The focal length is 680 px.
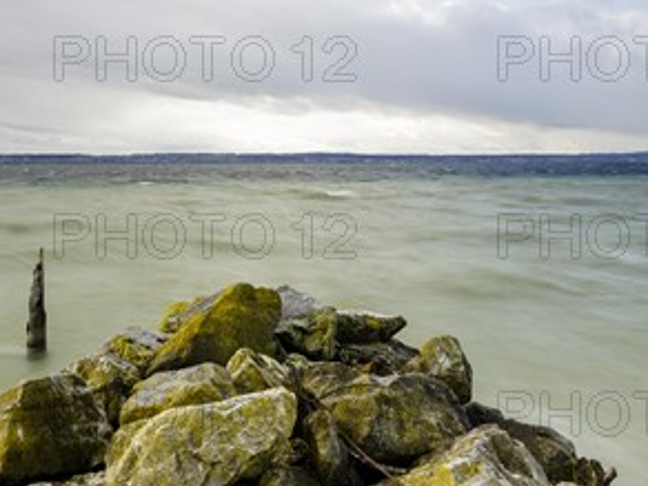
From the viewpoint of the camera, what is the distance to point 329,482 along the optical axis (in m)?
3.95

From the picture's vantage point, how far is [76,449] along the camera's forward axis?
427 cm

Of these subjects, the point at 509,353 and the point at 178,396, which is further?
the point at 509,353

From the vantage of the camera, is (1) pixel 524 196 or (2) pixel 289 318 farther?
(1) pixel 524 196

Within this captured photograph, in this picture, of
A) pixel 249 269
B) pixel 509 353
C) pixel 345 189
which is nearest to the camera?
pixel 509 353

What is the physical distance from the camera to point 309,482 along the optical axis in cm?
390

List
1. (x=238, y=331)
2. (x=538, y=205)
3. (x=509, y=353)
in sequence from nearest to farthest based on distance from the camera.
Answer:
(x=238, y=331)
(x=509, y=353)
(x=538, y=205)

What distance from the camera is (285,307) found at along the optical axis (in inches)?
269

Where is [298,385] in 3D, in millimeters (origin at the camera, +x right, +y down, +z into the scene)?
(-194, 1057, 4931)

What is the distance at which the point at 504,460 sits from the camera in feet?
13.3

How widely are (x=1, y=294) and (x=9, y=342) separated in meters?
5.37

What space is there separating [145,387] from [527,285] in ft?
58.1

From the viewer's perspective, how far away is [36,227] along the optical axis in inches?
1219

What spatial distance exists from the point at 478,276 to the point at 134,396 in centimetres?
1844

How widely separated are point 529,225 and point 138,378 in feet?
113

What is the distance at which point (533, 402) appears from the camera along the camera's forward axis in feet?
35.0

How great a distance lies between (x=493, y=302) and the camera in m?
18.2

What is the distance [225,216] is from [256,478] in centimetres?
3672

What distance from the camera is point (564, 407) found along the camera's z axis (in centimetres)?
1060

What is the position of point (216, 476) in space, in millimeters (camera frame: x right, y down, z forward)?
(-605, 1310, 3665)

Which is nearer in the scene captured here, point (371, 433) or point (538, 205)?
point (371, 433)

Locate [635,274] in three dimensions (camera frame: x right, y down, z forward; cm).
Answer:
(1038, 112, 2355)

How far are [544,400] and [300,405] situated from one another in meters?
7.36
